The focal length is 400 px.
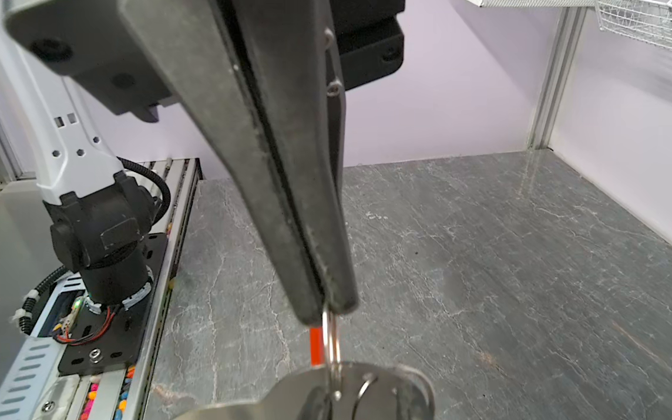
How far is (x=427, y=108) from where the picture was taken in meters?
0.782

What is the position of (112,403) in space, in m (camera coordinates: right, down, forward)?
(-0.209, 0.169, 0.401)

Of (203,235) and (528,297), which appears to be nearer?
(528,297)

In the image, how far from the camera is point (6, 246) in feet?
1.877

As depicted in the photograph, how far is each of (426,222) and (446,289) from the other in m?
0.133

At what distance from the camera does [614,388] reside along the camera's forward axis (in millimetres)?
390

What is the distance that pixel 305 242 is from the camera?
0.089m

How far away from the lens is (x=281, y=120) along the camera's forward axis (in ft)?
0.284

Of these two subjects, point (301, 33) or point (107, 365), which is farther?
point (107, 365)

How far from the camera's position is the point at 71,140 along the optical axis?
0.380 m

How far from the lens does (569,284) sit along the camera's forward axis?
1.651ft

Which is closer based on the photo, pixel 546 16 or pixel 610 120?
pixel 610 120

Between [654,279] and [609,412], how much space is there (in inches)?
9.05

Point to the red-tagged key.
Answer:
(315, 346)

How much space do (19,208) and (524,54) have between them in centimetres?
91.3

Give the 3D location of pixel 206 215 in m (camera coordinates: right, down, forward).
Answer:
(-0.197, 0.005, 0.630)

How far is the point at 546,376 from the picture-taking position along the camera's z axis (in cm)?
40.3

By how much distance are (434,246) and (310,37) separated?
20.07 inches
